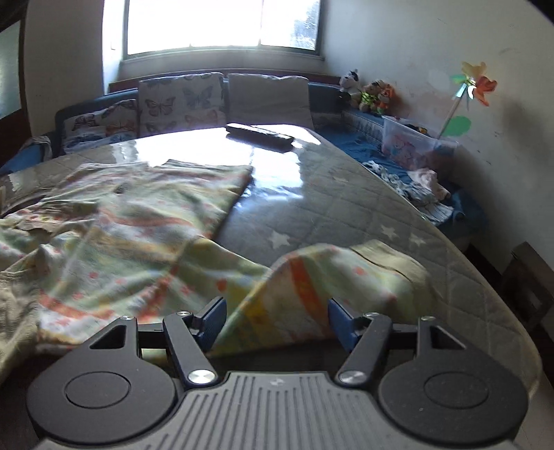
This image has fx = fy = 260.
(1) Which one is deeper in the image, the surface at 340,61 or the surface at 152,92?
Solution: surface at 340,61
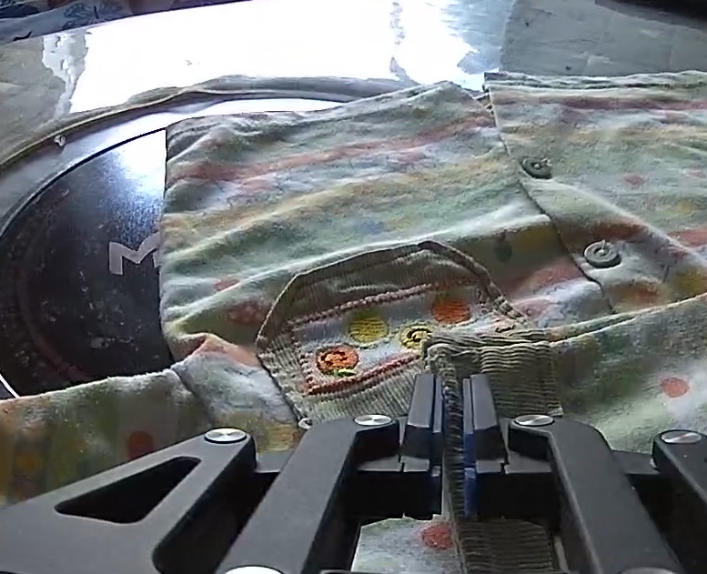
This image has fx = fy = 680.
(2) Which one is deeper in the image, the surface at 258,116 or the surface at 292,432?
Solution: surface at 258,116
